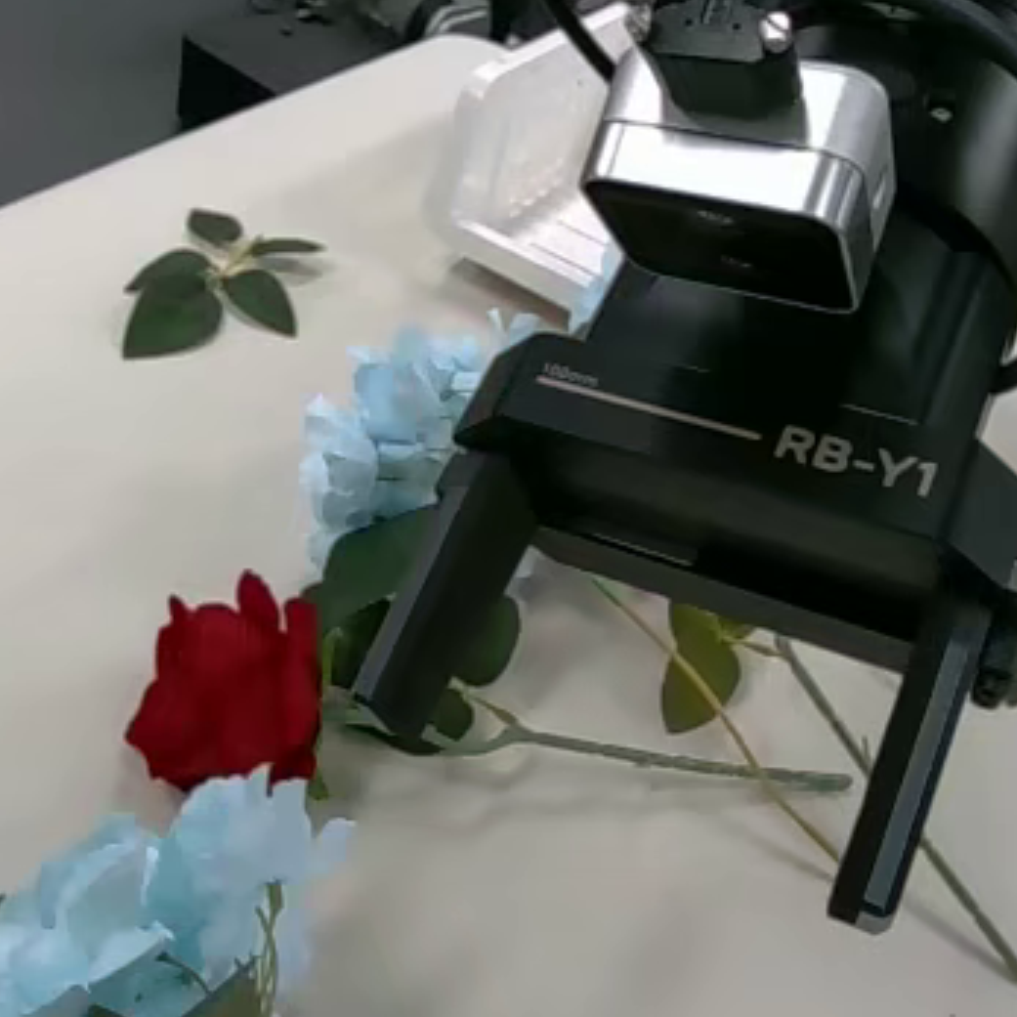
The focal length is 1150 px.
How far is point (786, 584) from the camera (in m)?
0.234
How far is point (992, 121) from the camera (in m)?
0.238
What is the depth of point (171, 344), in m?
0.619
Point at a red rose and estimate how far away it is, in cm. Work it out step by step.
Location: (244, 687)
Edge pixels: (153, 681), (317, 681)
Size in pixels = 317 - 153 = 164 px
Actual size ≈ 5.8 cm
Depth = focal length · actual size / size in pixels = 1150 · 5.8 / 164 = 40.7 cm
